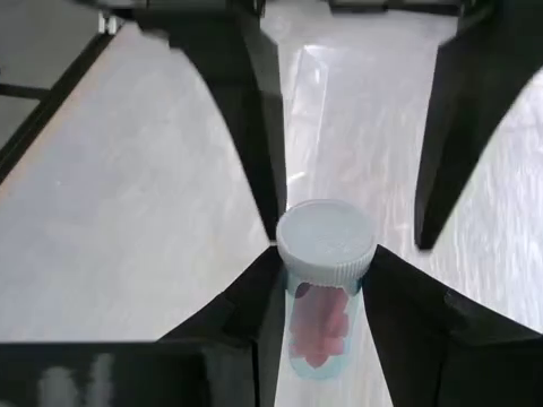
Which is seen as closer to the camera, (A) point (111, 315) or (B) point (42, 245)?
(A) point (111, 315)

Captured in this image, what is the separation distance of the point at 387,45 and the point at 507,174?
189 millimetres

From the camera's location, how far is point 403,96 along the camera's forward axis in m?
0.34

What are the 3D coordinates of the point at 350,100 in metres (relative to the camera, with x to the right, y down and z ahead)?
(0.073, -0.095, 0.334)

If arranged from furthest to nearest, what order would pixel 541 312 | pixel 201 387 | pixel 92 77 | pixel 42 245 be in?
pixel 92 77 > pixel 42 245 > pixel 541 312 > pixel 201 387

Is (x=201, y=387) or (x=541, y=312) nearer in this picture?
(x=201, y=387)

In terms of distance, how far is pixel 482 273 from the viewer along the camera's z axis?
235mm

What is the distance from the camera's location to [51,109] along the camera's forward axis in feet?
1.10

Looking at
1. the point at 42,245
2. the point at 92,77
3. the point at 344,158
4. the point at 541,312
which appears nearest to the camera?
the point at 541,312

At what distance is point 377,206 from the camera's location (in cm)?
26.7

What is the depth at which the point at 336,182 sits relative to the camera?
0.919ft

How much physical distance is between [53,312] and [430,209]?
0.22 m

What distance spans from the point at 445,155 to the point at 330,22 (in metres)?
0.36

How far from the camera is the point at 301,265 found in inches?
3.41

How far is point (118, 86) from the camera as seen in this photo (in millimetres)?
350

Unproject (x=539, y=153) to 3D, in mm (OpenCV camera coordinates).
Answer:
(227, -43, 295)

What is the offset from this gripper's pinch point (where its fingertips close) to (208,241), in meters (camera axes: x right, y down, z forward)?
(-0.060, 0.008, 0.145)

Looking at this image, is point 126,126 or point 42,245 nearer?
point 42,245

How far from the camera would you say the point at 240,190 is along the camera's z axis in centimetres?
27.9

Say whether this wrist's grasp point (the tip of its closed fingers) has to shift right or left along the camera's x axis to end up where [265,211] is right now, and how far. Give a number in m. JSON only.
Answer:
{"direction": "left", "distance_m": 0.020}

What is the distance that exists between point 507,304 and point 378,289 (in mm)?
189

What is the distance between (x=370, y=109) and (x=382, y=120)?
1.7 cm

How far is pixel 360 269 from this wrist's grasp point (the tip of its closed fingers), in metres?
0.02

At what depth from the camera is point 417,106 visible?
12.93 inches

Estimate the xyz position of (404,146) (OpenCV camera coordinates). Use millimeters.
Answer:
(112, -48, 301)

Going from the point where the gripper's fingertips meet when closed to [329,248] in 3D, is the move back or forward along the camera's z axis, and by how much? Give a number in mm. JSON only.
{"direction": "back", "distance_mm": 20}

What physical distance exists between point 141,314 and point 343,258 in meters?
0.18
